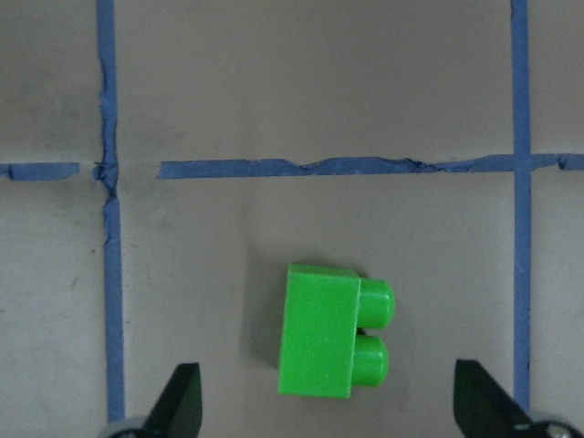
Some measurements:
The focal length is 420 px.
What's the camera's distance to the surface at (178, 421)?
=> 11.9 centimeters
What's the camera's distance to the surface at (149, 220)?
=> 24.6 centimeters
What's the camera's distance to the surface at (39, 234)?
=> 24.5 centimeters
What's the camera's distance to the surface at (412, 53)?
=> 24.5 centimeters
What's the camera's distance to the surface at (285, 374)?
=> 21.9 centimeters
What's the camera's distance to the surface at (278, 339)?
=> 25.1 centimeters
